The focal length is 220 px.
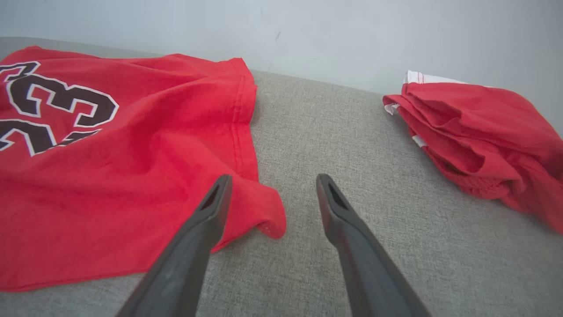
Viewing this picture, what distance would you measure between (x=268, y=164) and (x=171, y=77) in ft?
0.447

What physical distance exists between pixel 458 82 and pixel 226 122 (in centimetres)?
24.1

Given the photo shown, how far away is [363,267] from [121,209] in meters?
0.144

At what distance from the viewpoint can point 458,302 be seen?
4.66 inches

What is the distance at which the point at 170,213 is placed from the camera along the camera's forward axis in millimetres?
136

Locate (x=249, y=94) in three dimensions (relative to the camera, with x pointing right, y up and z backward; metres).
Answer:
(-0.028, 0.055, -0.193)

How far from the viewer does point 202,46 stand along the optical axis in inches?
16.80

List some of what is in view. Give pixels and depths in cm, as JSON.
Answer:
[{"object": "red jersey", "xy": [110, 176], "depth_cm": 14.2}]

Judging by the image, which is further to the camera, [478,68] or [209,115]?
[478,68]

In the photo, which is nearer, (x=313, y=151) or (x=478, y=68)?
(x=313, y=151)

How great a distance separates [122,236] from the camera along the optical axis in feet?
0.410

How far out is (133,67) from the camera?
0.201 meters

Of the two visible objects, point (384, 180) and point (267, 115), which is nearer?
point (384, 180)

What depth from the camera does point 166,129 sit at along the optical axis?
17.1 centimetres

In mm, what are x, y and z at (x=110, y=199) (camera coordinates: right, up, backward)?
(-110, -28, -136)

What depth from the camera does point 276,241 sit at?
0.130 m

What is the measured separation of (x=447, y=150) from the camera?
0.159 metres

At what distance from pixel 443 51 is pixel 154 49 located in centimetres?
54.7
